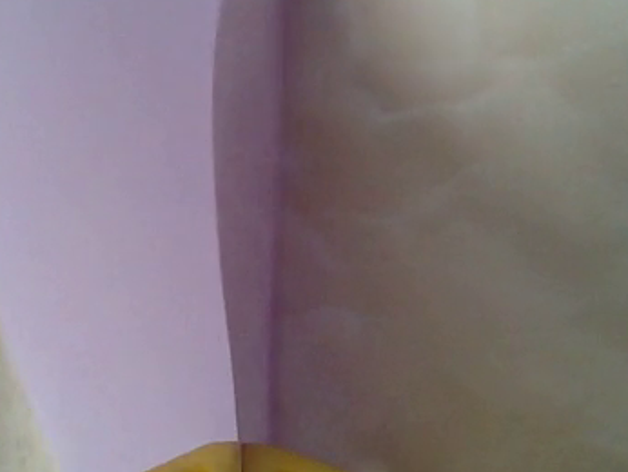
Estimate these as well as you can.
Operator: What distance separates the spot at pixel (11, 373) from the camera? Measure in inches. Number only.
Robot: 11.1
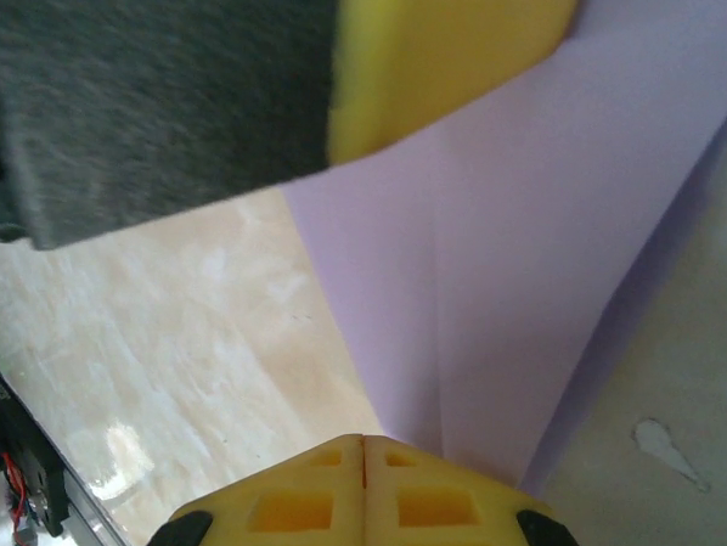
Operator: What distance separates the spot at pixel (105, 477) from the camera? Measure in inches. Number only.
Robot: 9.5
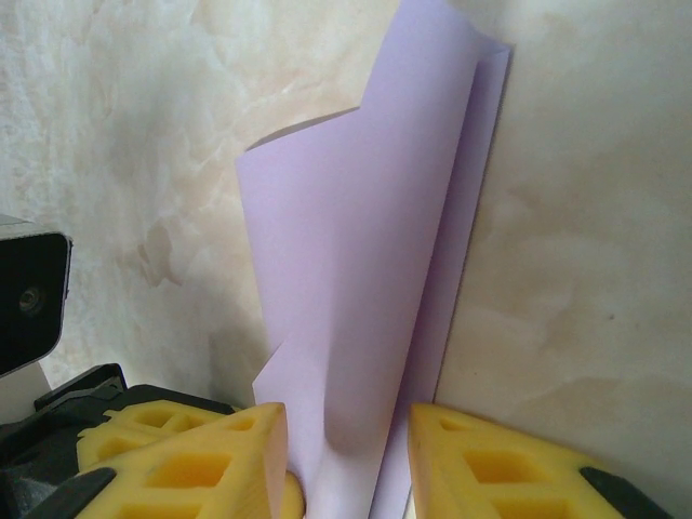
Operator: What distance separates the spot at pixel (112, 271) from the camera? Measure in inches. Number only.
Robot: 9.4
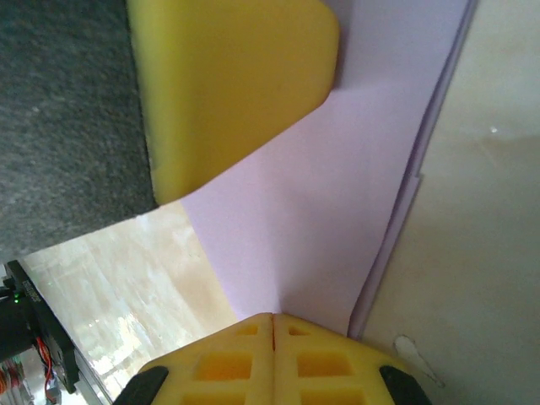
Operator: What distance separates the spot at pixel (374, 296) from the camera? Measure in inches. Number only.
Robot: 2.8
